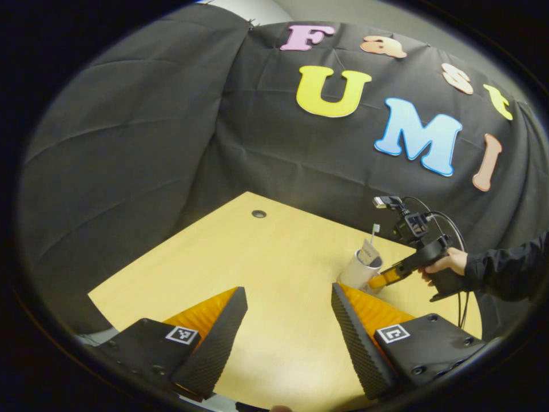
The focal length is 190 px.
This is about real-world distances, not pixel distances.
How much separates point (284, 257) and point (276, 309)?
0.205m

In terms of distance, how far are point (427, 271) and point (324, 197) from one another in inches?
25.55

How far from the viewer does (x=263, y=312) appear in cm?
35.6

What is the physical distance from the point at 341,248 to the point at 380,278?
0.927 feet

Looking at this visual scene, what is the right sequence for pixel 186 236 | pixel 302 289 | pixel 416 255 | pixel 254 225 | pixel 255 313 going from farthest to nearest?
pixel 254 225, pixel 186 236, pixel 302 289, pixel 255 313, pixel 416 255

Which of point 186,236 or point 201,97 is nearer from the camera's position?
point 186,236

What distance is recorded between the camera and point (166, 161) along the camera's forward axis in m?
0.768

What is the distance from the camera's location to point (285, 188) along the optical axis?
92.7 cm

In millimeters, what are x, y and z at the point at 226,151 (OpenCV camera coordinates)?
(-276, -349, 979)

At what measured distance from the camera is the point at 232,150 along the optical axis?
0.959 m

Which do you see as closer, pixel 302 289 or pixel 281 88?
pixel 302 289

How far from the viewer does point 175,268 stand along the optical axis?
0.421 meters

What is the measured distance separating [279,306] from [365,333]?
1.235ft

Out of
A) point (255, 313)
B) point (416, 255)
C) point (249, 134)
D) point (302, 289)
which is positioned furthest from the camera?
point (249, 134)

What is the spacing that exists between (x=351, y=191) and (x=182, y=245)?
2.419 feet

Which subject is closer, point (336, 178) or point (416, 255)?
point (416, 255)

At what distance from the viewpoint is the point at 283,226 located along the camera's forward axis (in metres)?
0.710

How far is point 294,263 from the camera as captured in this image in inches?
20.80

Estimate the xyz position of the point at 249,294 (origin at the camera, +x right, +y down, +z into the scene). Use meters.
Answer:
(-0.066, 0.246, 0.400)

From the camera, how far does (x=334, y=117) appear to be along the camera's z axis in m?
0.693

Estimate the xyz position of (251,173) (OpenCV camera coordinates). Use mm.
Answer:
(-124, -201, 969)

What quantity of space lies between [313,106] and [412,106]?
1.524 feet

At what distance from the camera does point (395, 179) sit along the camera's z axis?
0.683 metres
